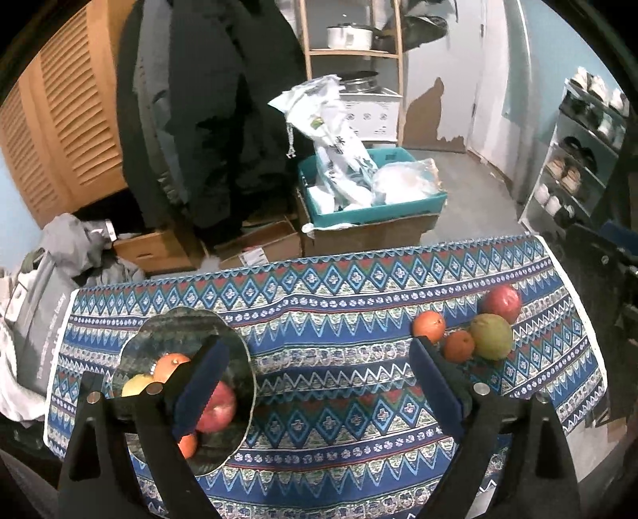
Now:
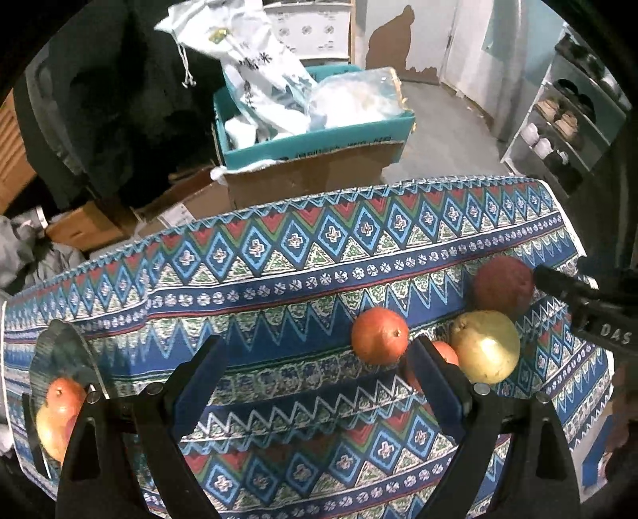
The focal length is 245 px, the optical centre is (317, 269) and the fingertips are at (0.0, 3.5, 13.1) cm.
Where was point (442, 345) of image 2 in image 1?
[463, 331]
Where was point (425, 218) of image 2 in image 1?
[452, 265]
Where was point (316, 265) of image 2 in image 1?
[391, 290]
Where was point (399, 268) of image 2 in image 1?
[437, 294]
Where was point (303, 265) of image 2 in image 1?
[383, 289]
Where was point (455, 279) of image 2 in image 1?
[471, 302]
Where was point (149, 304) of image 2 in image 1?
[286, 303]
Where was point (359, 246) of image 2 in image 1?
[414, 280]
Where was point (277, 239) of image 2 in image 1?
[368, 273]
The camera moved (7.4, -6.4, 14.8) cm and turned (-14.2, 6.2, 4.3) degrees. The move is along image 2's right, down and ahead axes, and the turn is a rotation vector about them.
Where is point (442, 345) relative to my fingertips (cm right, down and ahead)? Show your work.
In image 1: (463, 331)
Lens distortion: large, but it has little effect on this depth
With the camera's turn undone = (463, 331) rotated by (14.2, -6.2, -4.3) degrees = (428, 258)
Disparity in y = 258 - 345 = -87 px
Pixels from centre = 258 - 269 = -11 px
Depth = (focal length · move down - pixels from centre · move ahead) / disparity = (245 · (-6.4) - (-11) · 14.8) / (-87) = (-1568 - (-162.8)) / (-87) = -1405.2 / (-87) = 16.2 cm
Right of the camera ≈ 9.4 cm
Down from the camera ≈ 5.8 cm
From the fingertips = (right, down, depth) - fingertips = (9.4, 5.8, 16.2) - (0.0, 3.5, 13.1) = (9.4, 2.3, 3.1) cm
Would closing now pinch that exact spot? no
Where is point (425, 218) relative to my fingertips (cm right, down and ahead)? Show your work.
In image 1: (452, 265)
Lens distortion: too large to triangulate
Depth by eye ≈ 24.1 cm
Right of the camera ≈ 11.6 cm
Down from the camera ≈ -5.5 cm
From the fingertips = (right, down, depth) - fingertips = (11.6, -5.5, 24.1) - (0.0, 3.5, 13.1) = (11.6, -9.0, 11.0) cm
Would closing now pinch that exact spot? no
